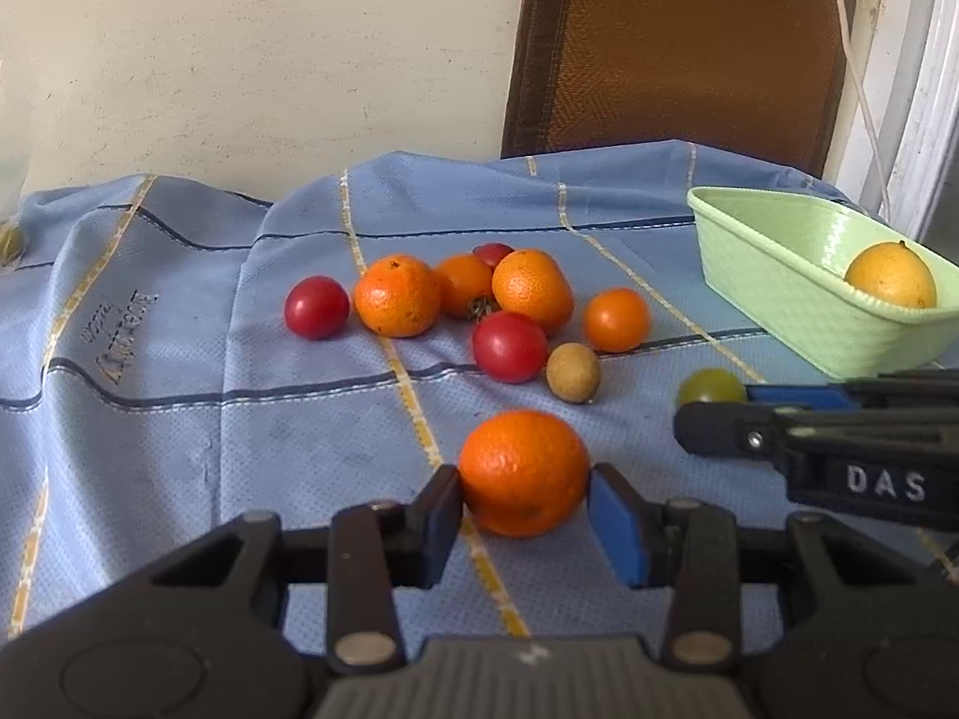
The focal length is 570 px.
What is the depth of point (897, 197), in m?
0.53
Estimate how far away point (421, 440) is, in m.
0.19
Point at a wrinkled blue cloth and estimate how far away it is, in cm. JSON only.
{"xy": [176, 432], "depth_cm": 17.1}
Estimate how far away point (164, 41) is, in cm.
30.0
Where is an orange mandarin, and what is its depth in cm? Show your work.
Pixel: (523, 472)
Endpoints: (513, 410), (538, 535)
Size in the image = sqrt((538 - 513)^2 + (535 - 410)^2) = 127 px
Real size ≈ 3.3 cm
Depth = focal length * real size / size in the image = 570 * 3.3 / 127 = 14.8 cm
